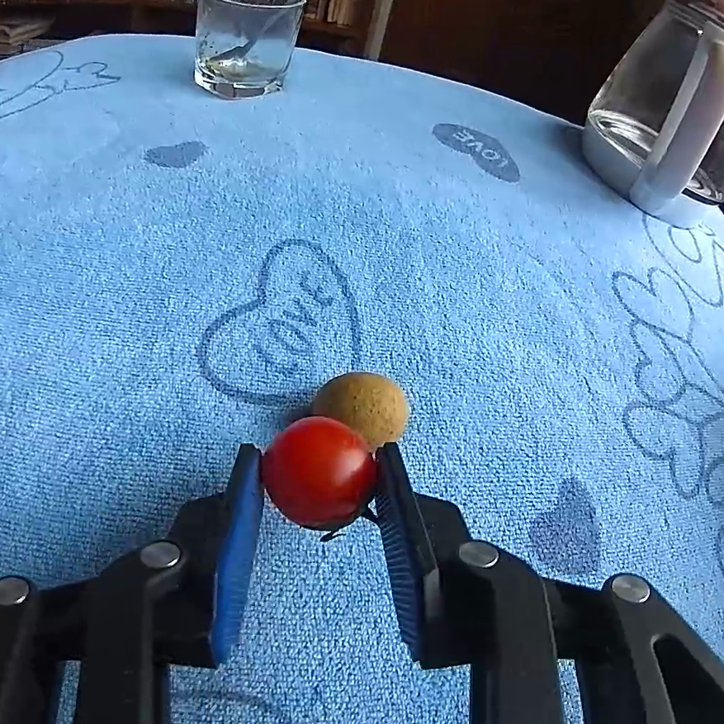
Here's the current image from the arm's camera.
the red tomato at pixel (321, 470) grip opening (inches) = 1.0
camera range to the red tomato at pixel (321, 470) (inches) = 4.3
